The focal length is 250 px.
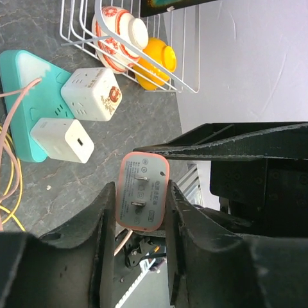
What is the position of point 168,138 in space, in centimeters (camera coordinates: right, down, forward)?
(3.8, -4.2, 67.3)

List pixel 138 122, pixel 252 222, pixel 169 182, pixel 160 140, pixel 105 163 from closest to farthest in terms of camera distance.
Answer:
pixel 169 182 → pixel 252 222 → pixel 105 163 → pixel 138 122 → pixel 160 140

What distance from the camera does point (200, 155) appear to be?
0.16m

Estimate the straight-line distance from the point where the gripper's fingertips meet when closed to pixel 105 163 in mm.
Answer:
324

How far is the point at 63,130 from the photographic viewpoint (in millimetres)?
280

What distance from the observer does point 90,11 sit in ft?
1.43

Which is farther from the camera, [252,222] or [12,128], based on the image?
[12,128]

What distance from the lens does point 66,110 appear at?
0.35 m

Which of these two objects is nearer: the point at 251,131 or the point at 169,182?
the point at 169,182

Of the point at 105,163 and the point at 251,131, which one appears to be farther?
the point at 105,163

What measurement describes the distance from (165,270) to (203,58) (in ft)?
1.88

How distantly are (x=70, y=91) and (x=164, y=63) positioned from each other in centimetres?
24.1

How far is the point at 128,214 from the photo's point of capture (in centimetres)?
13.7

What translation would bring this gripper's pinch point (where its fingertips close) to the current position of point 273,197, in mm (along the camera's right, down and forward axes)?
(90, 11, 27)

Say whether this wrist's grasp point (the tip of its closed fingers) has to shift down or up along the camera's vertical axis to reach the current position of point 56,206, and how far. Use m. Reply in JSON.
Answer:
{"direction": "down", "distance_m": 0.059}

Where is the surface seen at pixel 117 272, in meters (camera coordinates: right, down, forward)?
(-0.069, 0.226, 0.474)

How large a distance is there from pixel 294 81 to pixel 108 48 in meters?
0.46

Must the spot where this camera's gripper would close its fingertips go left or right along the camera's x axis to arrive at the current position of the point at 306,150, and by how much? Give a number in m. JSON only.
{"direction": "right", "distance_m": 0.093}

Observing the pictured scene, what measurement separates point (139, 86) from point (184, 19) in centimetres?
27.0

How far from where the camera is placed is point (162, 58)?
49.9 cm

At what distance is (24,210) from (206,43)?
23.57 inches

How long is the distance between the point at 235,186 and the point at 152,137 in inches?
16.28

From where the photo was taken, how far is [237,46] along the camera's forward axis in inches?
25.35

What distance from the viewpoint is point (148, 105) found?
591 millimetres

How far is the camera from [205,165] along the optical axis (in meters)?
0.81

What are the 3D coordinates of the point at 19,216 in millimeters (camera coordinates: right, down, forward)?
(-176, 82, 321)

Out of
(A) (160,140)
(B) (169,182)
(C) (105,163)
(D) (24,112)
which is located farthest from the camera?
(A) (160,140)
